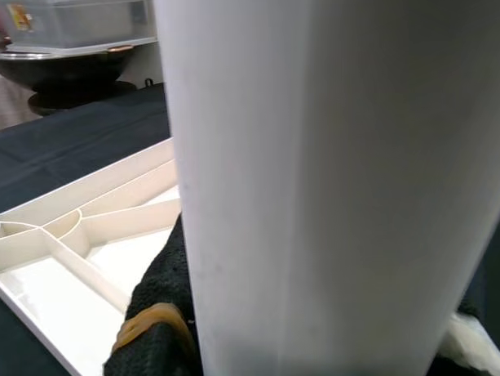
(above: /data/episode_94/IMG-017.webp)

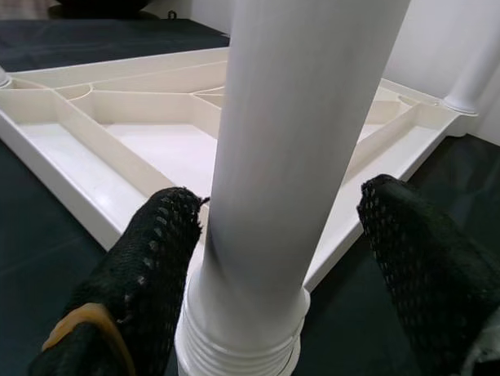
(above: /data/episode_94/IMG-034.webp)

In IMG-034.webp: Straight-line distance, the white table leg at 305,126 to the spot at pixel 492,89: 53.9 cm.
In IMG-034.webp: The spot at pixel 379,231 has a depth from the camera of 8.7 cm.
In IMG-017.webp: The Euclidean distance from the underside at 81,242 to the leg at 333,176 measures 23.4 cm.
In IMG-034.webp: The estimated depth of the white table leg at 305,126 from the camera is 7.1 cm.
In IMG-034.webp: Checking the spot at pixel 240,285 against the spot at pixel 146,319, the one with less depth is the spot at pixel 146,319.
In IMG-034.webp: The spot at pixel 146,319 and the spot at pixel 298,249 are 4.5 cm apart.
